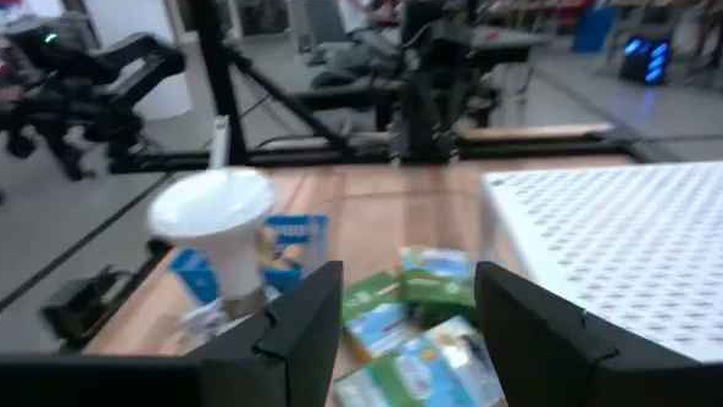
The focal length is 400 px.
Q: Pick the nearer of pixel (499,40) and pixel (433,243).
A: Pixel (433,243)
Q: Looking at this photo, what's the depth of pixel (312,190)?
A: About 683 mm
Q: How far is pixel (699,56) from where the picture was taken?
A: About 4126 mm
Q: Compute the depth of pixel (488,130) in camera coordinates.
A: About 858 mm
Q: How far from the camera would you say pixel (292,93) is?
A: About 1062 mm
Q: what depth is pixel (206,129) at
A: About 3698 mm
